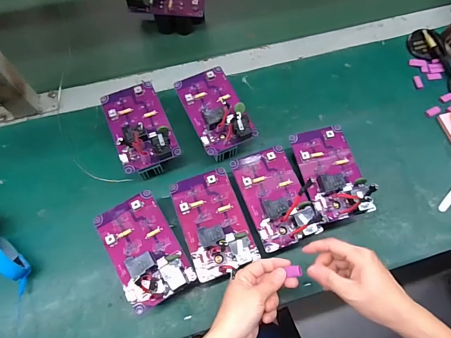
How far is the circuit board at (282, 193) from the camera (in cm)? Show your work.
Edge pixels: (256, 152), (295, 243)
Actual span ≈ 13.8 cm
Span in the image = √((295 − 256)² + (243 − 152)²) = 99 px
Focal length ≈ 320 px
Distance = focal length × actual span / span in the image = 320 × 13.8 / 99 = 44.6 cm
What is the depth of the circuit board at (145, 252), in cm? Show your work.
Edge pixels: (116, 205), (168, 298)
Actual span ≈ 13.6 cm
Span in the image = √((168 − 116)² + (298 − 205)²) = 107 px
Distance = focal length × actual span / span in the image = 320 × 13.6 / 107 = 40.7 cm
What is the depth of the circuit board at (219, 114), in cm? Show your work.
Edge pixels: (195, 74), (235, 154)
Actual span ≈ 14.3 cm
Span in the image = √((235 − 195)² + (154 − 74)²) = 89 px
Distance = focal length × actual span / span in the image = 320 × 14.3 / 89 = 51.4 cm
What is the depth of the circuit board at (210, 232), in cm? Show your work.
Edge pixels: (196, 175), (231, 273)
Actual span ≈ 13.8 cm
Span in the image = √((231 − 196)² + (273 − 175)²) = 104 px
Distance = focal length × actual span / span in the image = 320 × 13.8 / 104 = 42.5 cm
